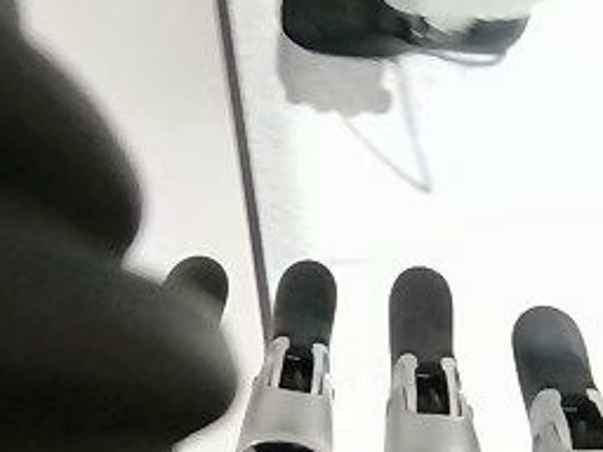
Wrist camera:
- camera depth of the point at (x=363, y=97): 23.2 inches
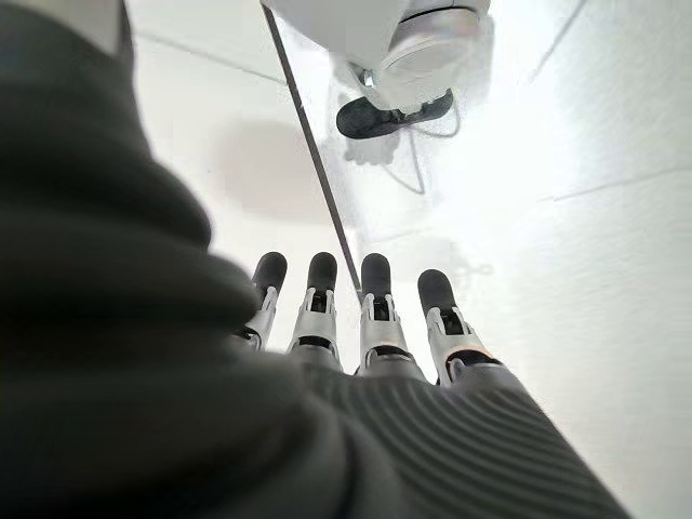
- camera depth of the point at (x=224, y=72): 14.4 inches
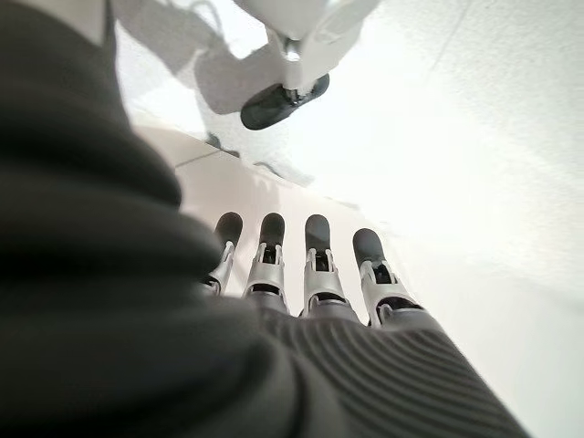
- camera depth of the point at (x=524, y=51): 19.9 inches
